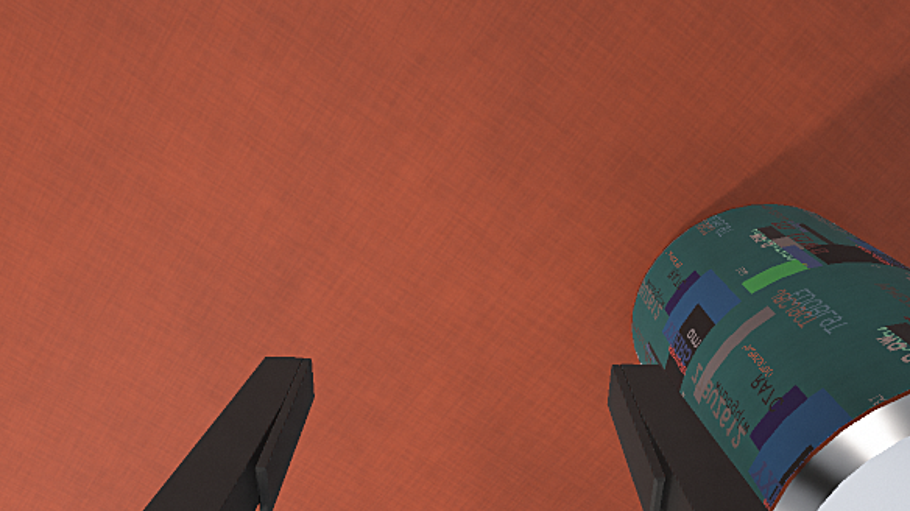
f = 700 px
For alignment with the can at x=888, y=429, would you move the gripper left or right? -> Right
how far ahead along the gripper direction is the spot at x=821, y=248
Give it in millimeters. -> ~39 mm
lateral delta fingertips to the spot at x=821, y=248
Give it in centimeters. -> Right 8.8 cm
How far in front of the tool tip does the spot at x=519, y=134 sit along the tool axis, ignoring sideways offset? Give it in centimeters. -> ~8.3 cm
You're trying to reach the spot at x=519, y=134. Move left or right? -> Right
